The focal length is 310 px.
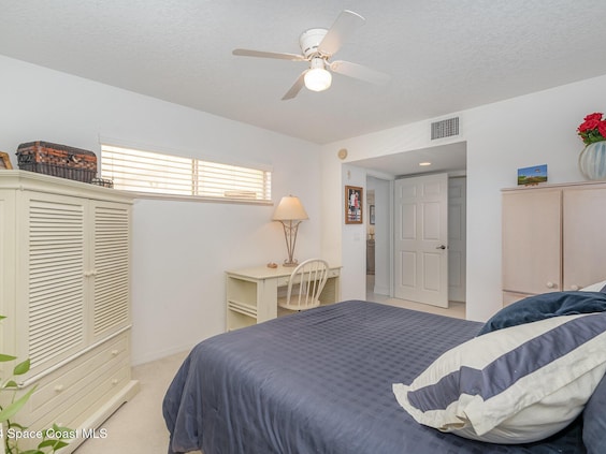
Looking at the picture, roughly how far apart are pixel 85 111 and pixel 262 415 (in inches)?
103

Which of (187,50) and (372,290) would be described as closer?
(187,50)

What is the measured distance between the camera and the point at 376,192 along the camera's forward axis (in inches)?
210

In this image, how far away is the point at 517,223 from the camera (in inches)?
91.2

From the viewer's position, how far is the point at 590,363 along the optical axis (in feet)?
2.18

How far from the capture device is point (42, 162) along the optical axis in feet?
6.20

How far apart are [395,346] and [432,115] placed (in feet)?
8.47

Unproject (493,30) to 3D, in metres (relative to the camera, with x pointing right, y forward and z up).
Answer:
(1.11, 1.78, 1.15)

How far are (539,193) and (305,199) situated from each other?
99.7 inches

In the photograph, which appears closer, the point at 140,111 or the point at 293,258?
the point at 140,111

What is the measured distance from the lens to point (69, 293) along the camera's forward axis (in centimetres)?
173

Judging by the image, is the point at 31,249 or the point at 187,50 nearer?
the point at 31,249

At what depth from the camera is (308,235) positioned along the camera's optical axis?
415 cm

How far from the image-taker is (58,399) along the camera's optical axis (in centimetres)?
163

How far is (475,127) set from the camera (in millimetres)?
2945

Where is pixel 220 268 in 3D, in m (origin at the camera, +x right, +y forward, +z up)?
(-0.86, 3.25, -0.44)

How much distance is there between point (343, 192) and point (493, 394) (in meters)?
3.53

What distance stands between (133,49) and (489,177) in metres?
3.05

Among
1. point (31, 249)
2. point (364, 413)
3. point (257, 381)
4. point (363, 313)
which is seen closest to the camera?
point (364, 413)

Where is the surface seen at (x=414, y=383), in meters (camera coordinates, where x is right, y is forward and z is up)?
(0.35, 0.96, -0.49)

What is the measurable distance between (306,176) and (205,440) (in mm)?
3247

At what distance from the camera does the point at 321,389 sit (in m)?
1.05

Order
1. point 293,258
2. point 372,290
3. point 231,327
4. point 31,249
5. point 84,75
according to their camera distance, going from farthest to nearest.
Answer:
point 372,290
point 293,258
point 231,327
point 84,75
point 31,249
